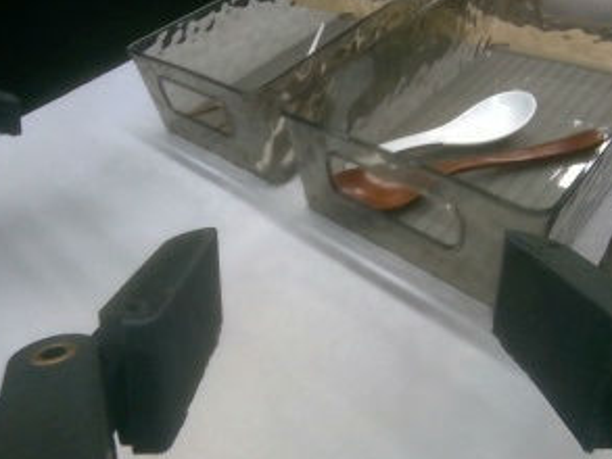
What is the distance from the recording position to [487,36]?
15.56 inches

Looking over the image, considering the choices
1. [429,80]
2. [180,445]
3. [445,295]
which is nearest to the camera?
[180,445]

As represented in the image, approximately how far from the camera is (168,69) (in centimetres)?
32.5

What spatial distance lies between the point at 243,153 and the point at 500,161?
0.576 ft

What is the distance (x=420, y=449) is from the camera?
193 millimetres

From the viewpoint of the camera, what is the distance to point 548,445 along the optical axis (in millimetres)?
185

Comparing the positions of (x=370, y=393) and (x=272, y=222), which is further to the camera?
(x=272, y=222)

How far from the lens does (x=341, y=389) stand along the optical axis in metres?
0.218

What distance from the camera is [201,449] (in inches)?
8.27

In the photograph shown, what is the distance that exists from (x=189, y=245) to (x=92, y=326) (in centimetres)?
21.6

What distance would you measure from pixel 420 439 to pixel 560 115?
25.5cm

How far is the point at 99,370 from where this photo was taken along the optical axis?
62mm

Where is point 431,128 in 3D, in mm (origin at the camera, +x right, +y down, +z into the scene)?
(95, -77, 342)

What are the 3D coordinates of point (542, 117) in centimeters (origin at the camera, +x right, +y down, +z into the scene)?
(17.3, -8.2, 32.6)

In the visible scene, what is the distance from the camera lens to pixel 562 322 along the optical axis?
76 mm

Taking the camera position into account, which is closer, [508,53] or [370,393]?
[370,393]

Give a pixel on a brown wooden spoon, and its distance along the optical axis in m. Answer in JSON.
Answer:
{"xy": [523, 155], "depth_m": 0.288}

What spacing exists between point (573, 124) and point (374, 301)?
20.1cm

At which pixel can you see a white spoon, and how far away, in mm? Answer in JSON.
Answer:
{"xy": [471, 124], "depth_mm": 311}
